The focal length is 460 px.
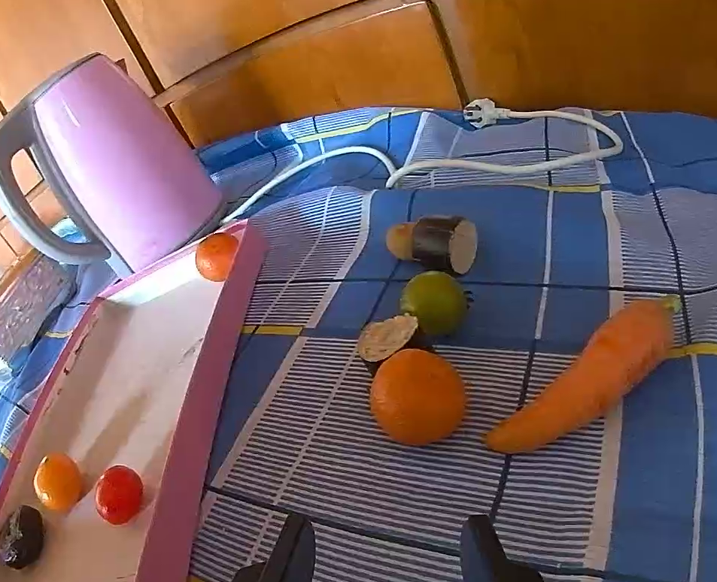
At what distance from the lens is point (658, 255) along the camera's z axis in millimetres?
226

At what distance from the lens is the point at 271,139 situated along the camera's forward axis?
1.758ft

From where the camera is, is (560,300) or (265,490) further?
(560,300)

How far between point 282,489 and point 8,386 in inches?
20.09

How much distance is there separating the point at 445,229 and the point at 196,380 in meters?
0.16

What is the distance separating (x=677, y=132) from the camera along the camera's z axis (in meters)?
0.32

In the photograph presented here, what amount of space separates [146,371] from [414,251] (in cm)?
20.5

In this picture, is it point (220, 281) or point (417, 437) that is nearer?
point (417, 437)

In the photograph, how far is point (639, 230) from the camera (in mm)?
247

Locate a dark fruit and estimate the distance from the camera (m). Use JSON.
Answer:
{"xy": [22, 537], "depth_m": 0.200}

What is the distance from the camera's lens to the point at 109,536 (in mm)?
199

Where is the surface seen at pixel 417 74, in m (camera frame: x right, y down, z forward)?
(0.058, -0.236, 0.456)

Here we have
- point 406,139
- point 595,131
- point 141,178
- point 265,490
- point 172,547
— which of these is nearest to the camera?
point 172,547

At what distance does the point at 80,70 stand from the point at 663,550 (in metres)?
0.53

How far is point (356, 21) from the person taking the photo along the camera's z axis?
435 mm

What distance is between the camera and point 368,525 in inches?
6.37

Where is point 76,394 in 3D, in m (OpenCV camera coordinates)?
(-0.236, 0.071, 0.326)

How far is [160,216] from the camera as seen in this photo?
16.58 inches
